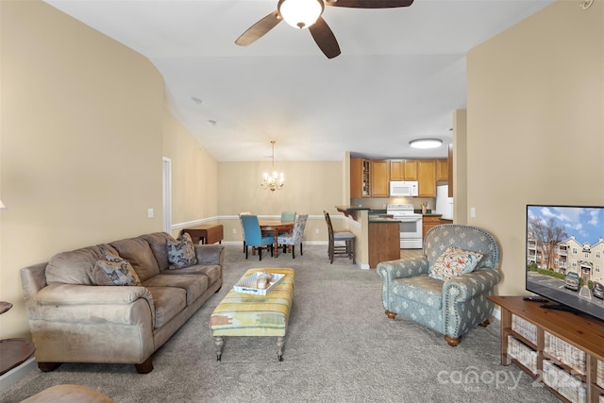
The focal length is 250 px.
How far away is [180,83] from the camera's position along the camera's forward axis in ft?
12.3

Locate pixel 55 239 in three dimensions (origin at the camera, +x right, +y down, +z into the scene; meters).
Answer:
(-2.19, 0.33, 2.21)

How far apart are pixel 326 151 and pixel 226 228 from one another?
3.49 m

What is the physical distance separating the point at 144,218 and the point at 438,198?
642cm

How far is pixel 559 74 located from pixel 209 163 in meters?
6.41

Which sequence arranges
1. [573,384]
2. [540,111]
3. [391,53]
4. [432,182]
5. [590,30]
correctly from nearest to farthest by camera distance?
[573,384]
[590,30]
[540,111]
[391,53]
[432,182]

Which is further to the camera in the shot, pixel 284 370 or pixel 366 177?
pixel 366 177

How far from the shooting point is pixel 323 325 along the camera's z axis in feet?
8.24

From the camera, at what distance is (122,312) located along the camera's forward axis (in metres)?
1.76

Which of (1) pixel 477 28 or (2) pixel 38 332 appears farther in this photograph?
(1) pixel 477 28

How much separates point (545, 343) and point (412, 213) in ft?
15.9

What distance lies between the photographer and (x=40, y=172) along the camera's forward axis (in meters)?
2.11

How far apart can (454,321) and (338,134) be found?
158 inches

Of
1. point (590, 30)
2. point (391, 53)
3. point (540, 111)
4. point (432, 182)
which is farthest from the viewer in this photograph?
point (432, 182)

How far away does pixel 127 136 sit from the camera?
304 cm

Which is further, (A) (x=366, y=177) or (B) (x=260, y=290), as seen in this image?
(A) (x=366, y=177)

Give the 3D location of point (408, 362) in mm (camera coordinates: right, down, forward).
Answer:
(824, 1253, 1940)

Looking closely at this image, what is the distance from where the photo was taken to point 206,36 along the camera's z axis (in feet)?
8.82

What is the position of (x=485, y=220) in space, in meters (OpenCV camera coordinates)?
(2.02, 0.21, 2.75)

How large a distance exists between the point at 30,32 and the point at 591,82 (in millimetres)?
4389

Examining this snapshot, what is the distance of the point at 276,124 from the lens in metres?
4.84

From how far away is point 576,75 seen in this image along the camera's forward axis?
75.4 inches

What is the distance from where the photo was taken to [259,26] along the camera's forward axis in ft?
6.04
